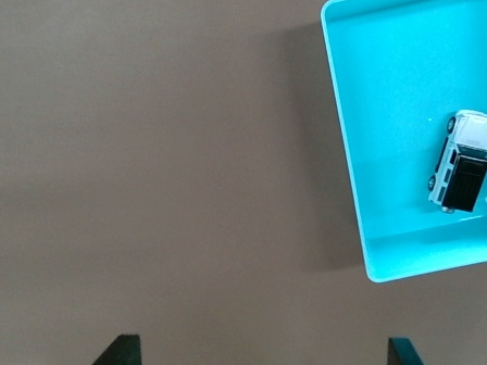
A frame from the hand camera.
Question: Tell me the sideways offset of the toy at (x=457, y=180) relative to the end effector. Measure in meters. Roughly is fine. Tell me briefly.
Answer: From here, 0.21 metres to the right.

Question: How far vertically does the toy at (x=457, y=180) sit from the gripper's forward line, in the gripper's own frame? Measure in meters. Roughly is fine. Tell me briefly.
Answer: 0.03 metres up relative to the gripper axis.

Question: what's the forward distance to the toy at (x=457, y=180) from the fingertips along the approach axis
Measure in meters. Roughly is fine. Tell me briefly.
Answer: Estimated 0.36 metres.

